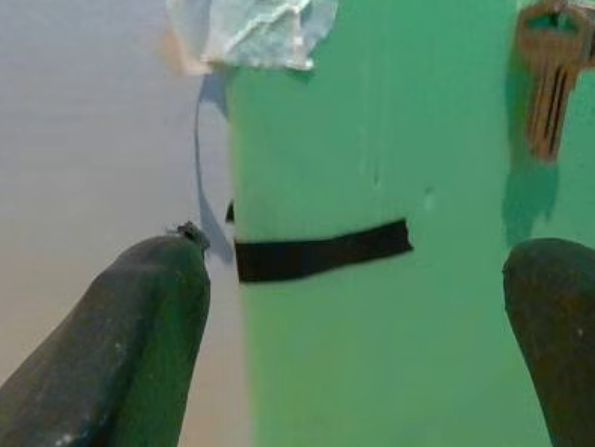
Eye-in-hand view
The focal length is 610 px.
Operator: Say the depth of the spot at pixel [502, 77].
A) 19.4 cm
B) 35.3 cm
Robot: A) 19.4 cm
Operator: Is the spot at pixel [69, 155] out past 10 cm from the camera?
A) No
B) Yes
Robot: B) Yes
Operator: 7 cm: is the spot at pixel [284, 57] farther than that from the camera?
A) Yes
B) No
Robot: A) Yes
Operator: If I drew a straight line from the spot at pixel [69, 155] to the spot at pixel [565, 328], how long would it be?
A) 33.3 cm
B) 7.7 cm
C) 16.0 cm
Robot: C) 16.0 cm
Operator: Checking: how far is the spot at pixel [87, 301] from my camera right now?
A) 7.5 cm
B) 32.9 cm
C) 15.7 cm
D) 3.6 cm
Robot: A) 7.5 cm
